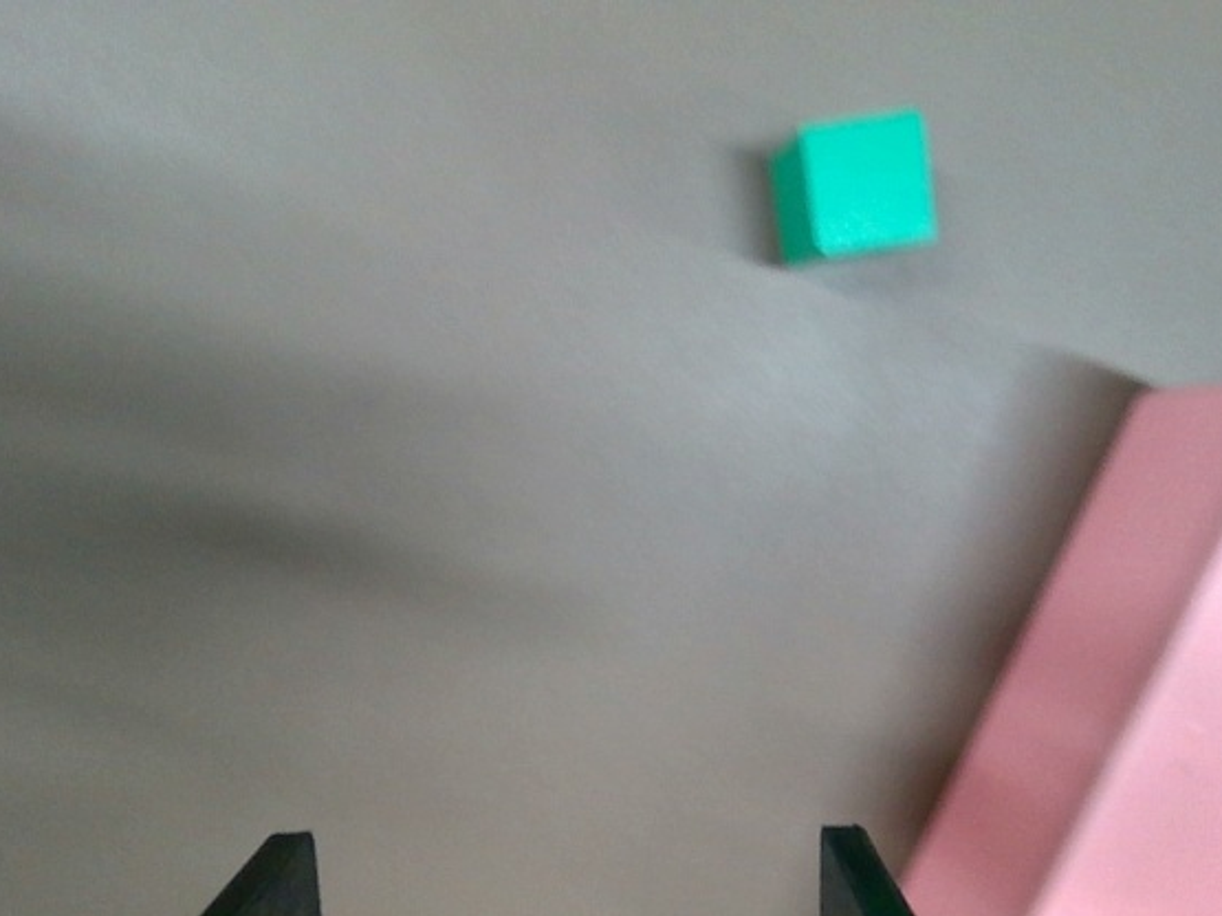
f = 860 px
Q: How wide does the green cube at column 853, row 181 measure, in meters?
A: 0.064 m, roughly.
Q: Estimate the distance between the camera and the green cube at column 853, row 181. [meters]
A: It's roughly 0.329 m from the lens.
